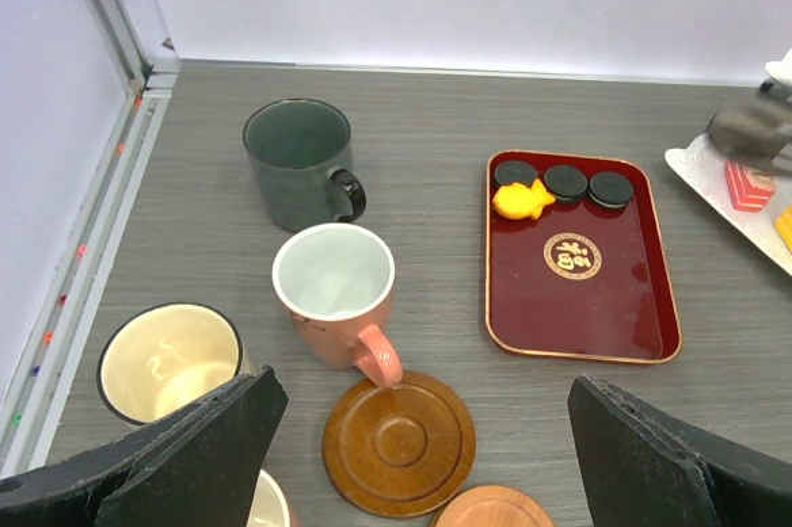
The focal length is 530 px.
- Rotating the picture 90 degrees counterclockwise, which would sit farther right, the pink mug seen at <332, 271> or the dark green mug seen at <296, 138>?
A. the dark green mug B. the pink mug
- B.
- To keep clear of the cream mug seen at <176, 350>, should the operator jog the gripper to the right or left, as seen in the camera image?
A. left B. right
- B.
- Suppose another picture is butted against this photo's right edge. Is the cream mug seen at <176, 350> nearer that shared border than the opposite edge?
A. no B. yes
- A.
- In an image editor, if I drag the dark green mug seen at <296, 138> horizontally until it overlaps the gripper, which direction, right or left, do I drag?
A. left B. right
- B.
